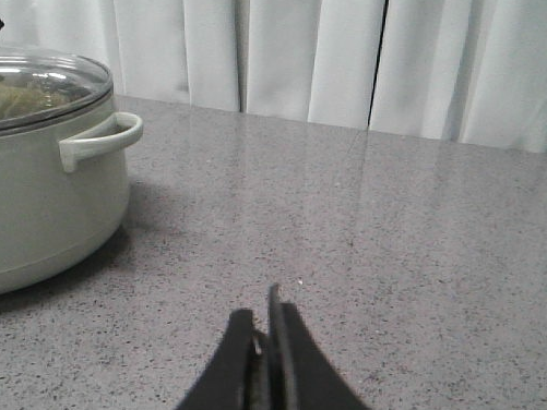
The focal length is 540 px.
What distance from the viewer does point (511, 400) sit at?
0.344 metres

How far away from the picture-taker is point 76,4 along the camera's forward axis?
33.68 inches

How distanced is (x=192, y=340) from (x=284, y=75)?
20.28 inches

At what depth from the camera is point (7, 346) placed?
1.178 ft

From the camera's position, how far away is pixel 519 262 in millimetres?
488

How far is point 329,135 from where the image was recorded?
754mm

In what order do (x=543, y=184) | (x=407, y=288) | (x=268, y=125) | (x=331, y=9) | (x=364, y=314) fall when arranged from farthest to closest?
(x=268, y=125) > (x=331, y=9) > (x=543, y=184) > (x=407, y=288) > (x=364, y=314)

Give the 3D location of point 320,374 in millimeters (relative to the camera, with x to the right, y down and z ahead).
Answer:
(7, 27, 85)

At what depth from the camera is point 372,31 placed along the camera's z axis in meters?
0.726

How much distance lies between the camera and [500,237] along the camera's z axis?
52.7 centimetres

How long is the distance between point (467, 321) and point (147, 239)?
0.277m

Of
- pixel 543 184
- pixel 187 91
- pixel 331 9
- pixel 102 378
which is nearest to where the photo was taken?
pixel 102 378

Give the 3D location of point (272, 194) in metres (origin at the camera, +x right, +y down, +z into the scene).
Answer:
(-0.001, -0.011, 0.584)

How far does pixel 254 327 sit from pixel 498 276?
41.6 centimetres

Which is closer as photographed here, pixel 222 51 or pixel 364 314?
pixel 364 314

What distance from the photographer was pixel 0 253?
0.371 meters

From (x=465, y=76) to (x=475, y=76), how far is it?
1.2 cm

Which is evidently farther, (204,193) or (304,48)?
(304,48)

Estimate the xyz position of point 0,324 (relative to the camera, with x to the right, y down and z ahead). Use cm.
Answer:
(-19.3, 8.4, 37.7)

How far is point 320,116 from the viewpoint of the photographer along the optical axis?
798 mm

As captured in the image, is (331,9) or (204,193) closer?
(204,193)

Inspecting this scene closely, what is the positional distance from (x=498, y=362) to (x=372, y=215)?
21.0cm

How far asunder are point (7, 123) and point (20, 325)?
0.142 metres
